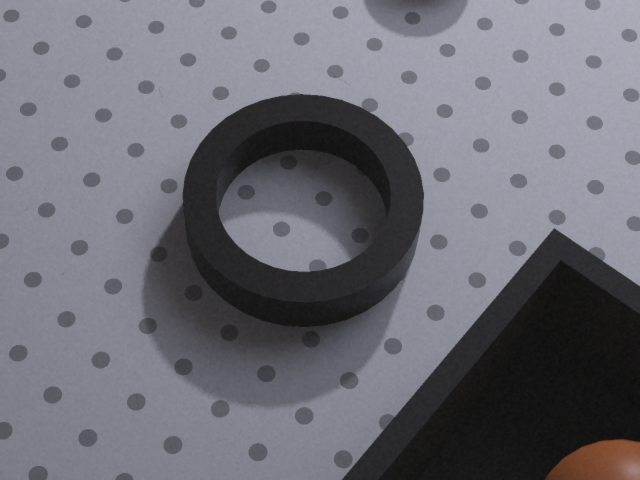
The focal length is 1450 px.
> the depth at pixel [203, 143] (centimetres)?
63.9 centimetres
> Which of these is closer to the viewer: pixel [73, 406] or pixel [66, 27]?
Pixel [73, 406]
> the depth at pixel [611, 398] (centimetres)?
60.8 centimetres
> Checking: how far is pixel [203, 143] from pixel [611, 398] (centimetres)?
20.8 centimetres
